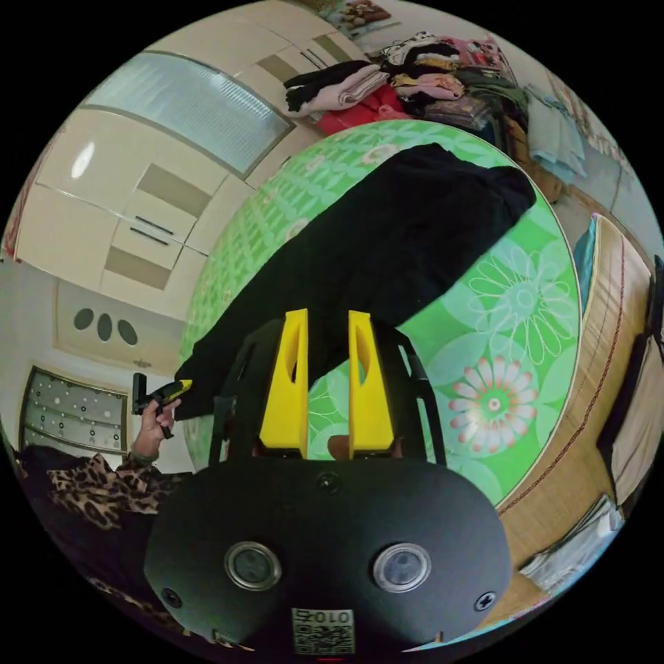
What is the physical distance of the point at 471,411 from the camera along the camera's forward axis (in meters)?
0.127

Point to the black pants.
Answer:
(387, 235)

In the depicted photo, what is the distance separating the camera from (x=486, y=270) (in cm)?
14.0

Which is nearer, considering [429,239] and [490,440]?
[490,440]

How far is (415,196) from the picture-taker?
0.643 feet

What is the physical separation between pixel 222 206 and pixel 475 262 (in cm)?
114.1

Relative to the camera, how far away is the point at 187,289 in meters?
0.946

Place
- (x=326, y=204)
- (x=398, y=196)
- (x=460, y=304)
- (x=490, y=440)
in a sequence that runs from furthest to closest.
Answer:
(x=326, y=204) → (x=398, y=196) → (x=460, y=304) → (x=490, y=440)

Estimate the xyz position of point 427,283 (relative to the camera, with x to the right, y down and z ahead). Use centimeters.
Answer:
(9.1, -5.4, 17.0)

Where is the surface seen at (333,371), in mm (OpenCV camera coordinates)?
(-1, 37, 216)

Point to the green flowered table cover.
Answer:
[512,345]

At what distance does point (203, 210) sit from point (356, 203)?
0.971m

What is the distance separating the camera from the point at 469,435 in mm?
122

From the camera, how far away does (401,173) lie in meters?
0.215

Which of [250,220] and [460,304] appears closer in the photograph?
[460,304]

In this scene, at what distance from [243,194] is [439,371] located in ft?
3.842

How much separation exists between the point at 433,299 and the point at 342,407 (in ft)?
0.473

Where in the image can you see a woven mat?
[609, 387]

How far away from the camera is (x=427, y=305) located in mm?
170

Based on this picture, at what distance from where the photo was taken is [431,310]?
167mm
